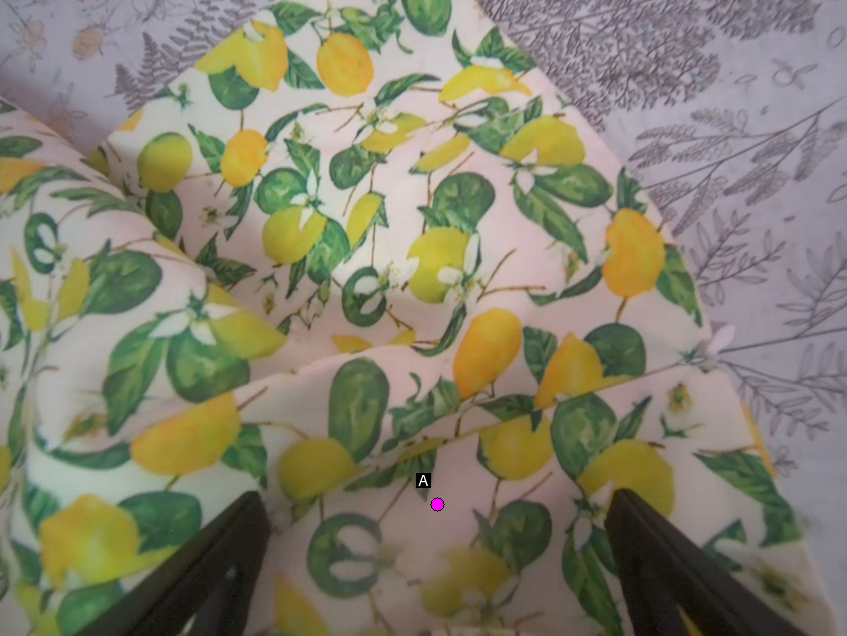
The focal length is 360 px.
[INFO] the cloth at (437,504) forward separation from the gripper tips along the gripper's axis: 0.3in
